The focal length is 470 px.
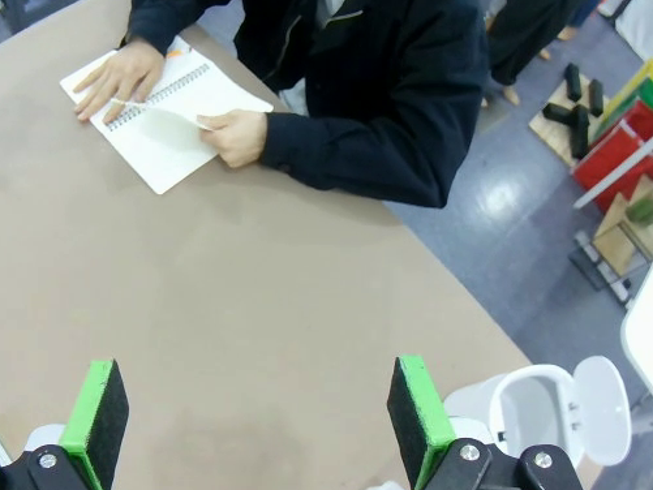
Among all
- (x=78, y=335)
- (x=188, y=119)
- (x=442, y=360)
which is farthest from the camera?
(x=188, y=119)

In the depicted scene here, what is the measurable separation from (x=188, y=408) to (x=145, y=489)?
0.358 feet

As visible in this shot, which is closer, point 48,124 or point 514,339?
point 48,124

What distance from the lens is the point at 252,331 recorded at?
558mm

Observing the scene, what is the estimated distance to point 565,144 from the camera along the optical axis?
2087 mm

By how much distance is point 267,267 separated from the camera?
23.43 inches

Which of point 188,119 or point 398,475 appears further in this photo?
point 188,119

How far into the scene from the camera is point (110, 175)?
599 millimetres

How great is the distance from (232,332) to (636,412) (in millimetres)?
1884

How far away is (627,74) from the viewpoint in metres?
2.58

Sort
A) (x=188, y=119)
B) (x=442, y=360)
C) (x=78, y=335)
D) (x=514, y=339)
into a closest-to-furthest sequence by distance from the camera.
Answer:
1. (x=78, y=335)
2. (x=442, y=360)
3. (x=188, y=119)
4. (x=514, y=339)

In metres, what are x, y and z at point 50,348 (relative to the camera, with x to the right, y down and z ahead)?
(-0.331, 0.123, 0.493)

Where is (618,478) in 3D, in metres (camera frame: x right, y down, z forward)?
(1.201, 0.930, 1.500)

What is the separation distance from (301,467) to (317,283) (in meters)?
0.23

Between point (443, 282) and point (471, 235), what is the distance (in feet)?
3.94

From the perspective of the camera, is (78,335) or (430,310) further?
(430,310)

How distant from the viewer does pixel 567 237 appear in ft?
6.18

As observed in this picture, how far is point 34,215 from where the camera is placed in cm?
55.2

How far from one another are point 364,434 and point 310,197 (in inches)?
12.58

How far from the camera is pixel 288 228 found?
623 mm

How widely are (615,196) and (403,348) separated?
1778 mm

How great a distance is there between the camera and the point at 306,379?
1.800ft

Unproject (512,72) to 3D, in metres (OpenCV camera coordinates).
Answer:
(0.825, -0.759, 1.890)
